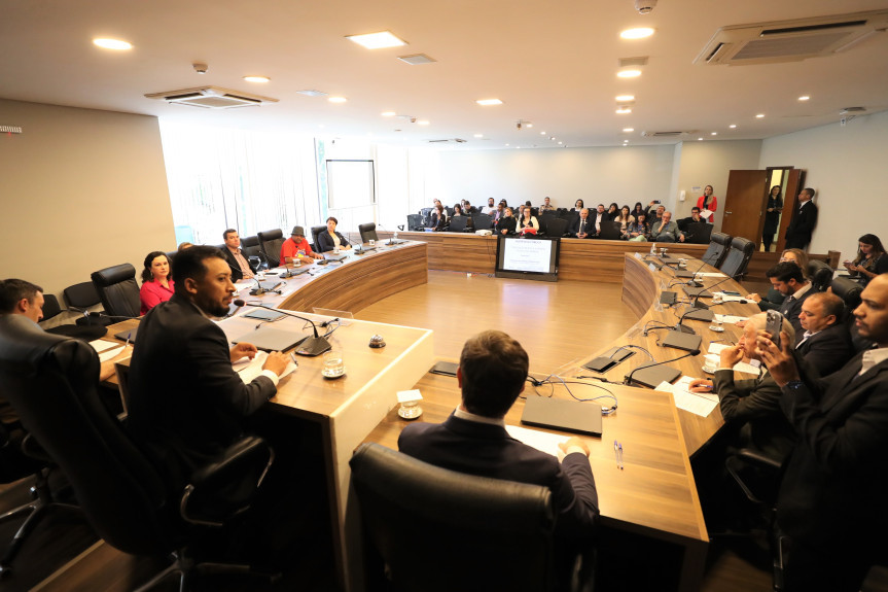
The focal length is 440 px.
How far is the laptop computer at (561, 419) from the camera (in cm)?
179.4
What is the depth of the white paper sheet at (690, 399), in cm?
221.3
